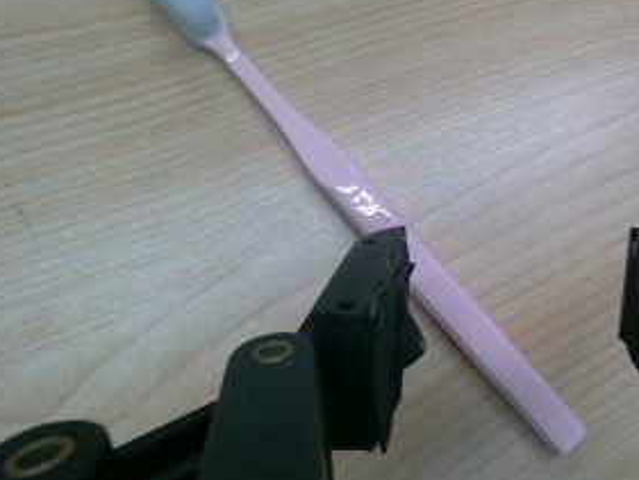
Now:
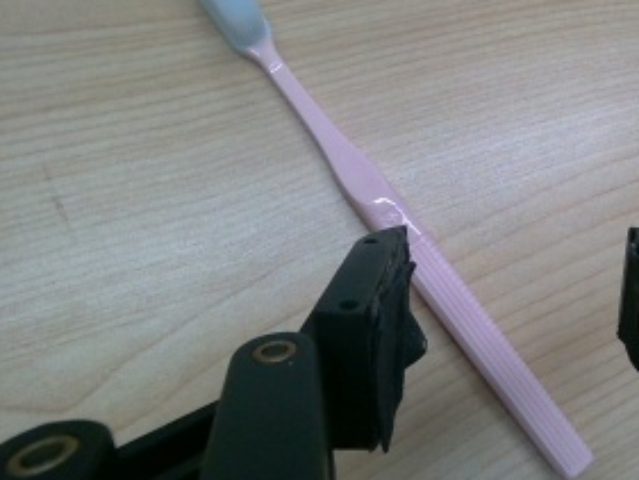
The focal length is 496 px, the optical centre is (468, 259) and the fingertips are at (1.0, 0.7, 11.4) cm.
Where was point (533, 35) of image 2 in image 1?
[496, 8]
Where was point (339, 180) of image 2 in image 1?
[307, 168]
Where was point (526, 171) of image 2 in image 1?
[498, 146]
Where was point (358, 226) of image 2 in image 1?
[329, 212]
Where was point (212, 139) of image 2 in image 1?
[174, 135]
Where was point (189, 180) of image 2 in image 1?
[154, 178]
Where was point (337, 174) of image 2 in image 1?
[305, 161]
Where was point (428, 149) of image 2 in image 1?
[396, 130]
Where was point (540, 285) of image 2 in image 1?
[520, 260]
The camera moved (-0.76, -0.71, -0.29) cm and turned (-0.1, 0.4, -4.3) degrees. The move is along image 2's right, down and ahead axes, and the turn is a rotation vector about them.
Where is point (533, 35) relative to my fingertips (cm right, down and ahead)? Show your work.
Match in image 1: (496, 8)
Lens distortion: small
With the camera's turn undone = (496, 8) rotated by (0.1, -0.4, 4.3) degrees = (511, 10)
Shift in y = 10 - 35 = -25 px
Pixels from centre = 10 - 259 = -249 px
Depth = (focal length · move down - pixels from centre · move ahead) / shift = (496 · (-0.71) - (-249) · (-0.29)) / (-25) = (-352.16 - 72.21) / (-25) = -424.37 / (-25) = 17.0 cm
Right of the camera = (x - centre x) · depth / focal length = (533 - 468) · 17.0 / 496 = 2.2 cm
Down from the camera = (y - centre y) · depth / focal length = (35 - 259) · 17.0 / 496 = -7.7 cm
From the fingertips = (right, down, depth) - fingertips = (2.2, -7.7, 17.0) - (1.0, 0.7, 11.4) = (1.2, -8.4, 5.6) cm
Between the fingers? no
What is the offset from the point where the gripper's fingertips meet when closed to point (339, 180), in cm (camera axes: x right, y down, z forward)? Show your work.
Match in image 1: (307, 168)
Lens distortion: small
With the camera's turn undone = (307, 168) rotated by (0.1, -0.4, 4.3) degrees = (310, 155)
Shift in x = 310 - 339 = -29 px
Pixels from centre = 310 - 468 = -158 px
Depth = (focal length · move right - pixels from centre · move ahead) / shift = (496 · (-0.76) - (-158) · (-0.29)) / (-29) = (-376.96 - 45.82) / (-29) = -422.78 / (-29) = 14.6 cm
Right of the camera = (x - centre x) · depth / focal length = (339 - 468) · 14.6 / 496 = -3.8 cm
Down from the camera = (y - centre y) · depth / focal length = (180 - 259) · 14.6 / 496 = -2.3 cm
From the fingertips = (right, down, depth) - fingertips = (-3.8, -2.3, 14.6) - (1.0, 0.7, 11.4) = (-4.8, -3.0, 3.2) cm
Between the fingers? no
